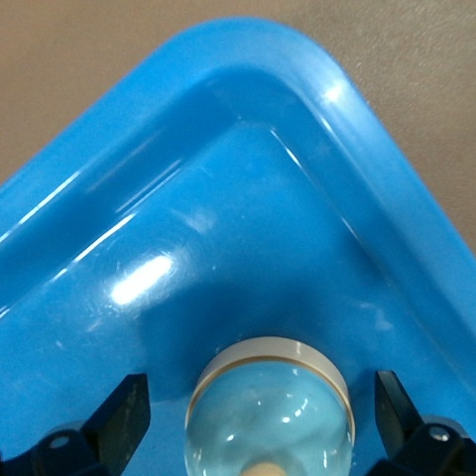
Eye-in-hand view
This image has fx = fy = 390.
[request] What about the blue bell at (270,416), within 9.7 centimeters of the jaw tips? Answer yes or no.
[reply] Yes
